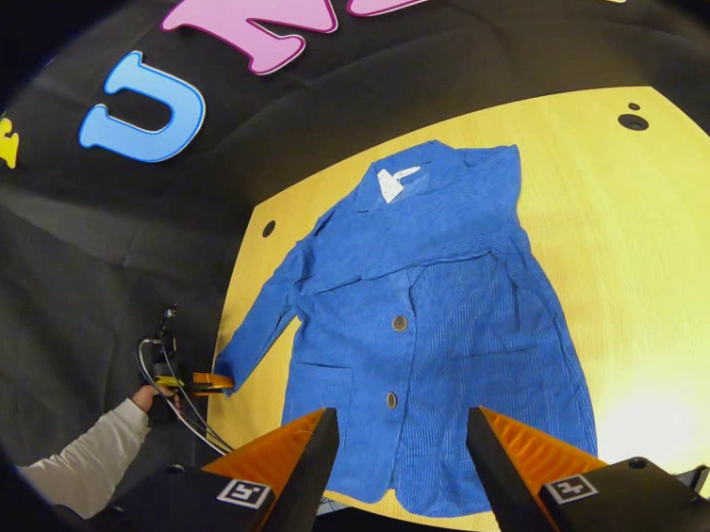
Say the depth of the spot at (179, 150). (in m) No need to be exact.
0.59
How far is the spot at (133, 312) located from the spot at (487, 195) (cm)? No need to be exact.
127
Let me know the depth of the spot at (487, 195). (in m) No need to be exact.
0.40
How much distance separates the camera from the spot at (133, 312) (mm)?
964
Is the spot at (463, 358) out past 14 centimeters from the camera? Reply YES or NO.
YES.
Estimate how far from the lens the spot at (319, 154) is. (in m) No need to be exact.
0.70
